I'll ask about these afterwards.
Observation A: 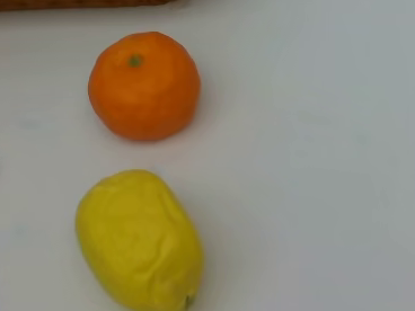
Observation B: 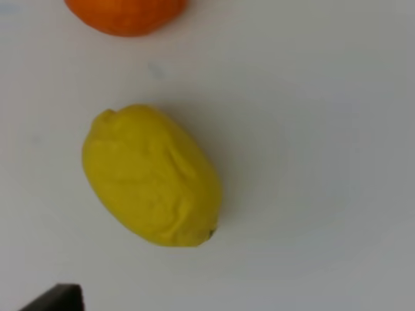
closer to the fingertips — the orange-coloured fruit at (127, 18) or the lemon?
lemon

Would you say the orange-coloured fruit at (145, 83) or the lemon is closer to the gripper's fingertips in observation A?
lemon

